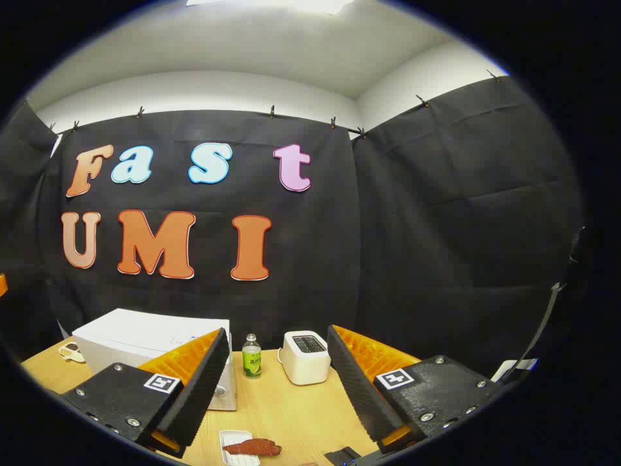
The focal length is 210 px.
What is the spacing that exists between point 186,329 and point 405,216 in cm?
98.4

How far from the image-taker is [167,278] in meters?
0.695

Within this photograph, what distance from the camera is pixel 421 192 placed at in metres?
0.818

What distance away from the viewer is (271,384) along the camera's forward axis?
1.642 feet

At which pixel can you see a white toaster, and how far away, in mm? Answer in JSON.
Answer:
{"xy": [306, 355], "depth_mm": 518}

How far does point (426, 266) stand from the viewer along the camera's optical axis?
763mm

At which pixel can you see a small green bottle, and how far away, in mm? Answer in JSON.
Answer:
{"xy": [251, 355], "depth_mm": 534}

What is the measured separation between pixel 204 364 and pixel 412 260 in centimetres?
90.4

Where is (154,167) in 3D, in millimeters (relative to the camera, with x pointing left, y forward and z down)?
(696, 703, -352)

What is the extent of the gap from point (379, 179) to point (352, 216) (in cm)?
27.4

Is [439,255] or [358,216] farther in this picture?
[358,216]

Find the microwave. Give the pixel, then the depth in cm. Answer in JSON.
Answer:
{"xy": [143, 339], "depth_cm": 32.9}

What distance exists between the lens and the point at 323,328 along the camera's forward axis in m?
0.955

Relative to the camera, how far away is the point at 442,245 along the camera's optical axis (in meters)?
0.712

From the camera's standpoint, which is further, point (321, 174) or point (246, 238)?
point (321, 174)

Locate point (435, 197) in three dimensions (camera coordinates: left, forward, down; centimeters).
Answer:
(-53.8, 75.7, -17.2)

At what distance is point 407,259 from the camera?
85.1 cm

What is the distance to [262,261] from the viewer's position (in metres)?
0.877

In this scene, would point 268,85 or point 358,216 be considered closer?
point 358,216

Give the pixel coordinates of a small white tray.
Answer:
(236, 461)

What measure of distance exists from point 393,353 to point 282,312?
88.0 cm
